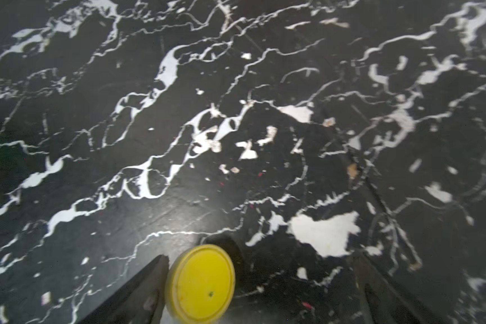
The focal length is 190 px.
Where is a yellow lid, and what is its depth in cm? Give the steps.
Position in the image: (199, 290)
Opposite edges: (166, 284), (234, 284)
Size in pixels = 234 - 166 = 68 px
Physical size: about 3.0 cm
Depth = focal length * physical size / size in pixels = 190 * 3.0 / 68 = 8.4 cm
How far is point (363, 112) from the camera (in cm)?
12.5
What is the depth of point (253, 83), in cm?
13.3
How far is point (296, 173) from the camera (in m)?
0.120
